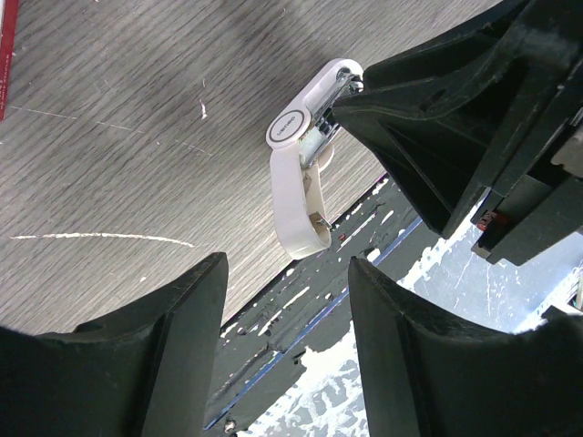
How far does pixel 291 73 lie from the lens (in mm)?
181

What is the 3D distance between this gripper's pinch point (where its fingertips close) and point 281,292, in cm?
10.6

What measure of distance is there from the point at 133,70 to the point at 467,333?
0.150 meters

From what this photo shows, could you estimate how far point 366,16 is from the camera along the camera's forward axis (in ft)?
0.617

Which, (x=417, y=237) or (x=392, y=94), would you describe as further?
(x=417, y=237)

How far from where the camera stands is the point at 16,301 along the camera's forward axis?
0.530 feet

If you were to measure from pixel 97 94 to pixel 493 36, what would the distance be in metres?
0.147

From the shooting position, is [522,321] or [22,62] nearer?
[22,62]

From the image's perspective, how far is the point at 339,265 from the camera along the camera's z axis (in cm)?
26.8

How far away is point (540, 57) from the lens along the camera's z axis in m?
0.063

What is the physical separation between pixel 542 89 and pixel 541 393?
5.5 centimetres

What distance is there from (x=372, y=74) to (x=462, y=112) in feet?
0.274

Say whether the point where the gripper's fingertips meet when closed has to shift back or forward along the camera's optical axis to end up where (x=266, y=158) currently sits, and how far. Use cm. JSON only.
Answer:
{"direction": "forward", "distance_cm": 4.6}

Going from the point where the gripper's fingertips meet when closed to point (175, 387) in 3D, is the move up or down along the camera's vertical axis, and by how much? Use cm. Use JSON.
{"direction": "down", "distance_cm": 2.3}

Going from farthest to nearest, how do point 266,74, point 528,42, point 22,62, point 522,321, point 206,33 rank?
point 522,321
point 266,74
point 206,33
point 22,62
point 528,42

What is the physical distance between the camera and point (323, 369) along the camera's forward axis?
1.041 feet

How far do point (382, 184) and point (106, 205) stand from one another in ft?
0.576

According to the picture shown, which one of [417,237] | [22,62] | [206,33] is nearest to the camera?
[22,62]

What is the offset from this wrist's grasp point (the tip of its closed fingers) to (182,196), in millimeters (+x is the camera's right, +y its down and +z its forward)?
(-53, -29, 31)

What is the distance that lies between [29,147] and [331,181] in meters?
0.156

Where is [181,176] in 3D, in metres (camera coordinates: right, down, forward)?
(-0.054, -0.022, 0.175)

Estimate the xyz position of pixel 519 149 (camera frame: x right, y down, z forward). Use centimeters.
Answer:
(5.2, -1.6, 8.1)

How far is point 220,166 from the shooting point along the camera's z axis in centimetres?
18.4

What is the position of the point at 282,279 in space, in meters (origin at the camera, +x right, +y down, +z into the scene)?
(-0.006, 0.040, 0.244)

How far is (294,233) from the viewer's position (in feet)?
0.465

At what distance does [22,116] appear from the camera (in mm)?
133

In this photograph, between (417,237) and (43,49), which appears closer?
(43,49)
